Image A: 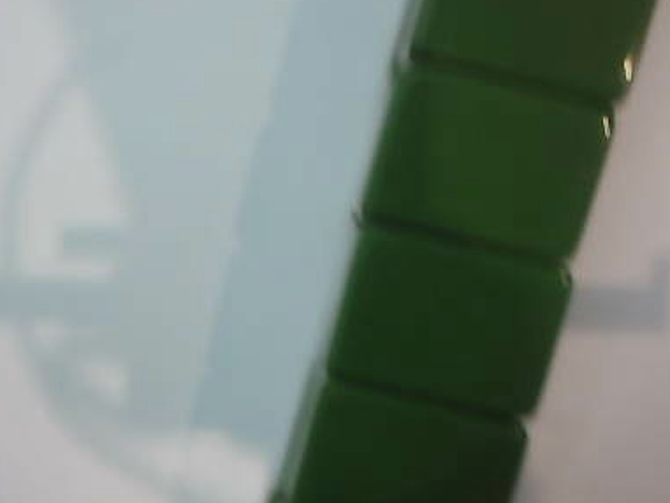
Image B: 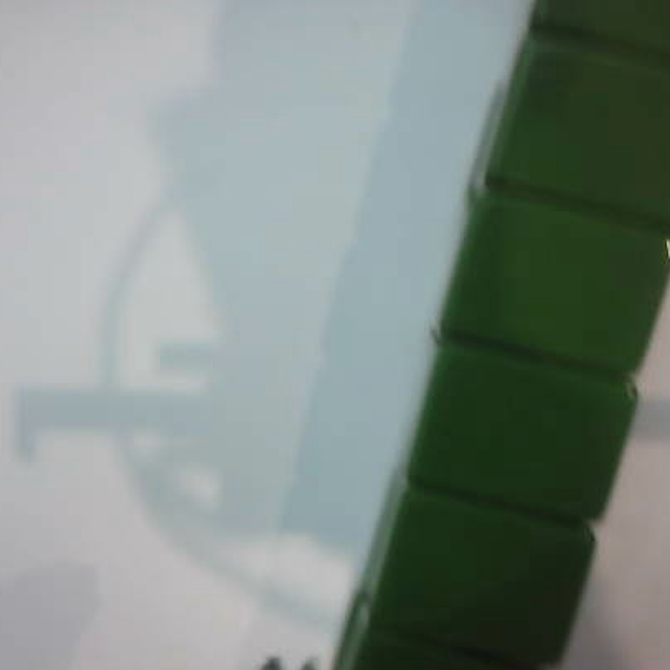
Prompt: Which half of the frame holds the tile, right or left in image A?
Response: right

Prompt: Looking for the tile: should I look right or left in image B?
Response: right

